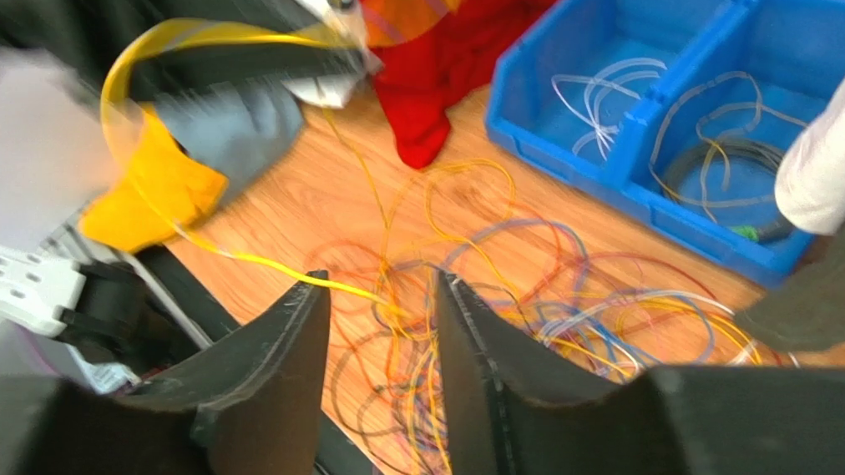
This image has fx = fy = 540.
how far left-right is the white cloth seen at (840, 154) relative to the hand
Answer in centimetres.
23 cm to the right
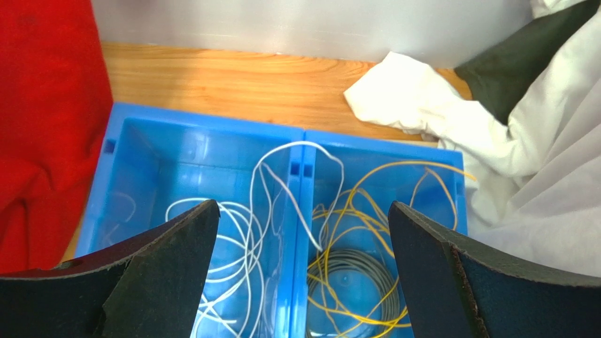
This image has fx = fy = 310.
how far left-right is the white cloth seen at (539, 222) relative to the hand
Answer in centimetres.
16 cm to the right
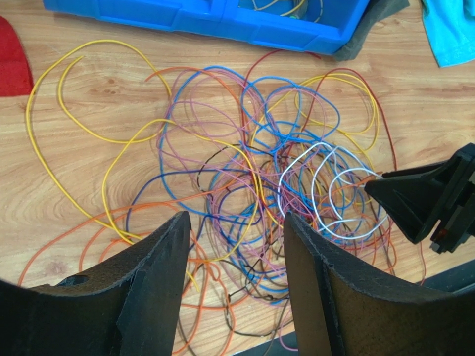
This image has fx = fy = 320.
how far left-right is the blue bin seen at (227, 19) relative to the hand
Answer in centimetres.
1 cm to the left
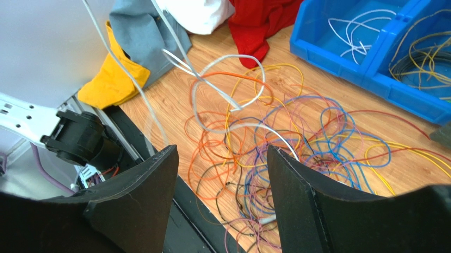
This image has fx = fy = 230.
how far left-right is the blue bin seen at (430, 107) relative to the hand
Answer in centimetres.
29 cm to the right
